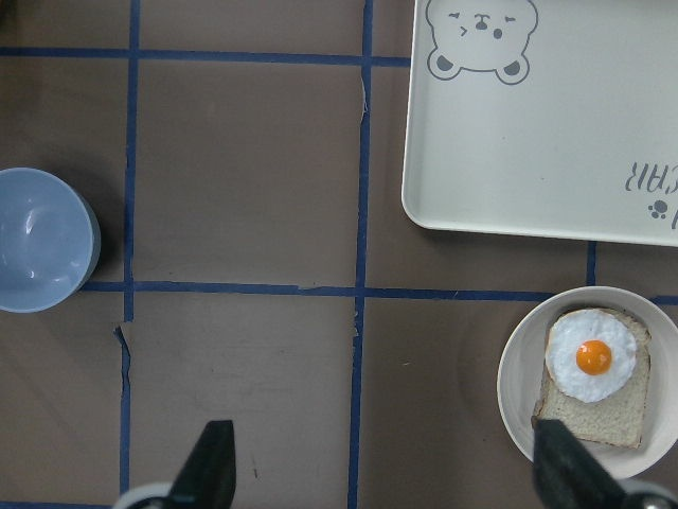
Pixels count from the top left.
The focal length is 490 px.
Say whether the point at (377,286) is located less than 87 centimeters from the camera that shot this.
Yes
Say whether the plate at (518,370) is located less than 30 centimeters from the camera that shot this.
No
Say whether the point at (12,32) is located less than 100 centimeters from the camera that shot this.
Yes
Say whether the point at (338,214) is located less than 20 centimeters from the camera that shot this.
No
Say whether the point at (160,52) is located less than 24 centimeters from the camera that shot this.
No
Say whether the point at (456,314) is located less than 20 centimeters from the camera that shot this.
No
